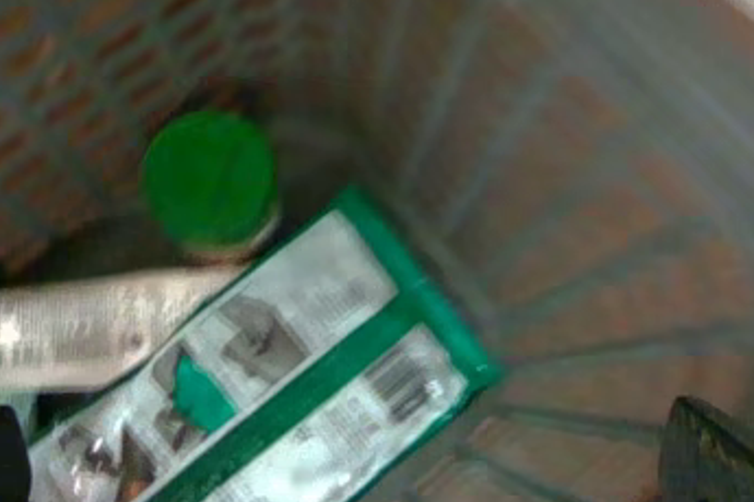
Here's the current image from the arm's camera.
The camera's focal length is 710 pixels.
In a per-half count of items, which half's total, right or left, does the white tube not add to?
right
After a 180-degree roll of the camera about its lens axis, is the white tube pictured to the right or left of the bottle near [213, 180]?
right
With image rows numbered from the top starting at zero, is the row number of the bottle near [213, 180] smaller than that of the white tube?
yes
